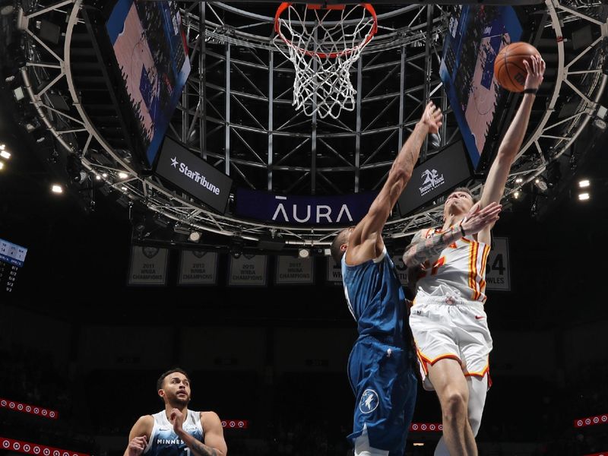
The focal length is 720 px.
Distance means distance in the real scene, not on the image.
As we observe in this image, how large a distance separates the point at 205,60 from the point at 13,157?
5.13m

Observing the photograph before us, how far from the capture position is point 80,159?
12.2 meters

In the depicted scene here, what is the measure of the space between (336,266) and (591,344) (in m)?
8.24

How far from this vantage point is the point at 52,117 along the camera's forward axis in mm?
11508

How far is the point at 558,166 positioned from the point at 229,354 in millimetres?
12412

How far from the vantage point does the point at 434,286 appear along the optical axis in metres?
4.21

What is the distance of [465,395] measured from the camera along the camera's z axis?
375 cm

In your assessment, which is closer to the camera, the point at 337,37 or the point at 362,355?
the point at 362,355

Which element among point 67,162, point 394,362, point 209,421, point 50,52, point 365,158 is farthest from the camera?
point 365,158

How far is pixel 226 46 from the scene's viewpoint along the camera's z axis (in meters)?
14.6

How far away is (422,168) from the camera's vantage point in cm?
1293

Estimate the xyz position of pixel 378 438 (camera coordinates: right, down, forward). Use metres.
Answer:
(0.39, 1.11, 3.80)

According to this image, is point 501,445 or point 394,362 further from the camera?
point 501,445

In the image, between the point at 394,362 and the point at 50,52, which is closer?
the point at 394,362

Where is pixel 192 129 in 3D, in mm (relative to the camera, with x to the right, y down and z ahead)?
(-2246, -1986, 14609)

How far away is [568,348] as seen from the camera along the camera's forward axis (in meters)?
20.7

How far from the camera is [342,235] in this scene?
460cm

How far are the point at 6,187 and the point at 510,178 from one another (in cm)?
1262

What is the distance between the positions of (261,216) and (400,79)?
4115 mm

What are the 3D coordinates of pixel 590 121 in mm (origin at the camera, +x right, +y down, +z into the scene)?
(4464, -1666, 11297)

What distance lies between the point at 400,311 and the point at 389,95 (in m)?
11.4

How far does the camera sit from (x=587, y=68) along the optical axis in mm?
10703

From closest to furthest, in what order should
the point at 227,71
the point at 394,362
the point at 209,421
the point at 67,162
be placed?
the point at 394,362 → the point at 209,421 → the point at 67,162 → the point at 227,71
